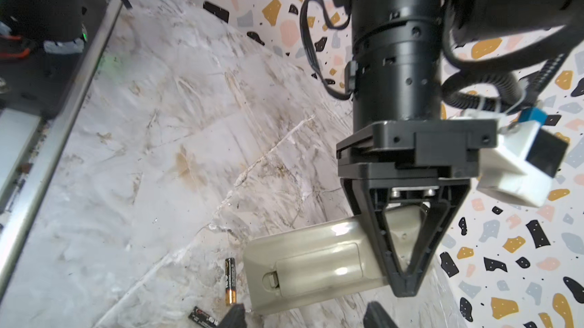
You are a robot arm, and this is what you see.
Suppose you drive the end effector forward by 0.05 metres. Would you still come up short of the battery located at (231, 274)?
yes
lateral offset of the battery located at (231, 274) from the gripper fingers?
From here, 0.077 metres to the left.
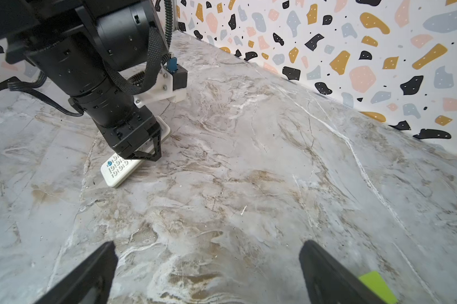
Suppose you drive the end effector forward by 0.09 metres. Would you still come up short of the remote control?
yes
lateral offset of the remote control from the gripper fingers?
From here, 0.148 metres to the left.
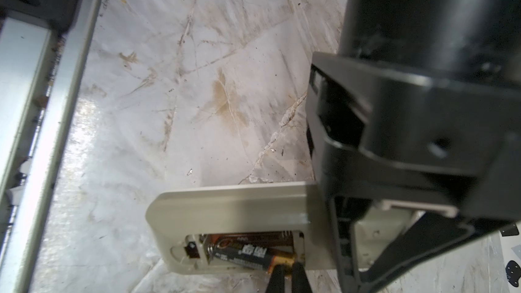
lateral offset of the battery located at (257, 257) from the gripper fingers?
From here, 0.014 metres to the left.
